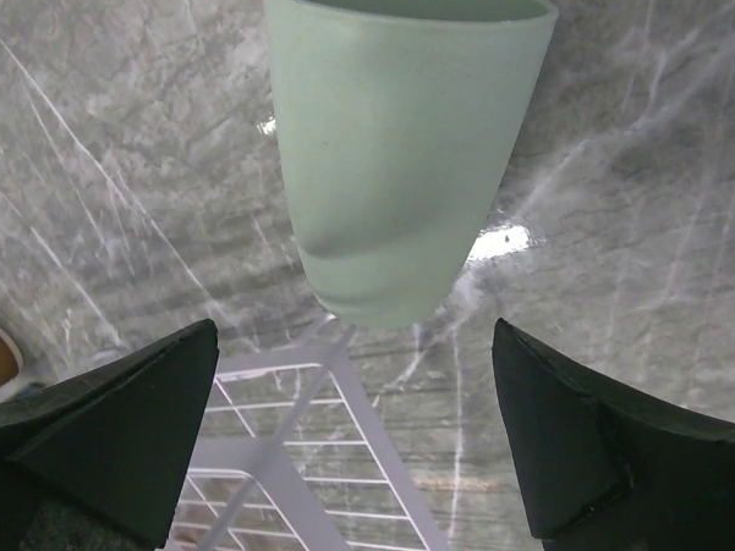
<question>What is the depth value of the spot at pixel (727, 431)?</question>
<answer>about 6.5 centimeters</answer>
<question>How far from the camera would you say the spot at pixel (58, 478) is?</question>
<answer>about 7.6 centimeters</answer>
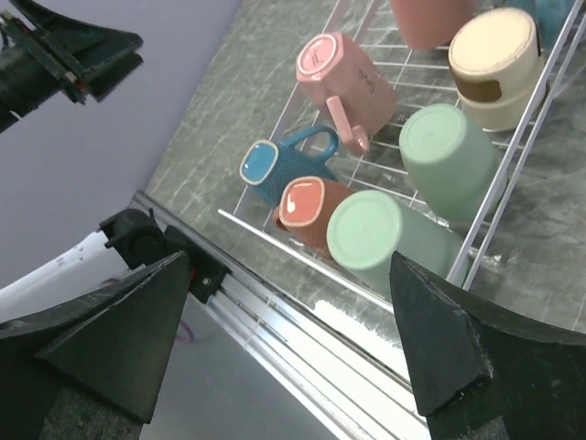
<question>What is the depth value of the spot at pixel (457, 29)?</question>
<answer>about 40.4 centimeters</answer>
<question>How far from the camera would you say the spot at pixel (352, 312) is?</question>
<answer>about 43.1 centimeters</answer>
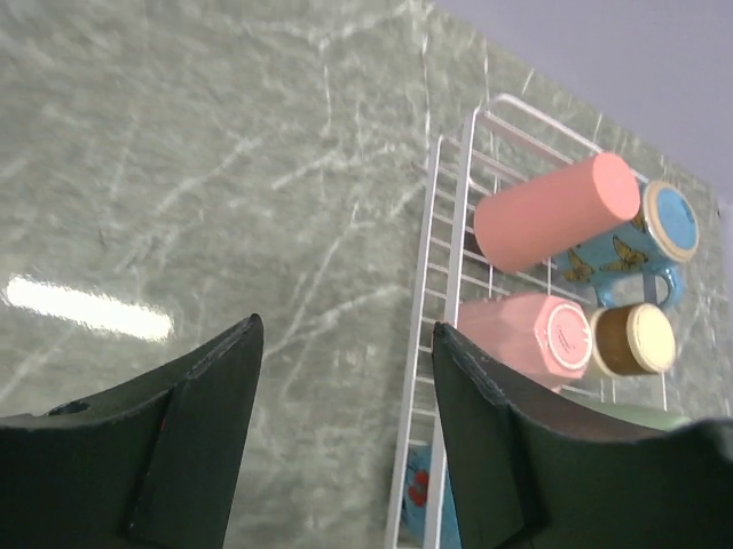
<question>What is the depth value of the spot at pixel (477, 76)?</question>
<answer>about 58.5 centimeters</answer>
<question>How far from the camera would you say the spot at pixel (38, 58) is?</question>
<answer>about 34.4 centimeters</answer>
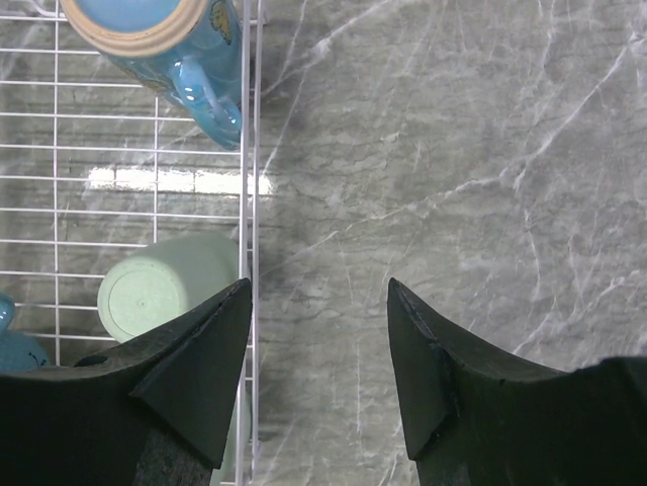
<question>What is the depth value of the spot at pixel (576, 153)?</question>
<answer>about 36.1 centimeters</answer>
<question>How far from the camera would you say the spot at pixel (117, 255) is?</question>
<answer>about 37.1 centimeters</answer>
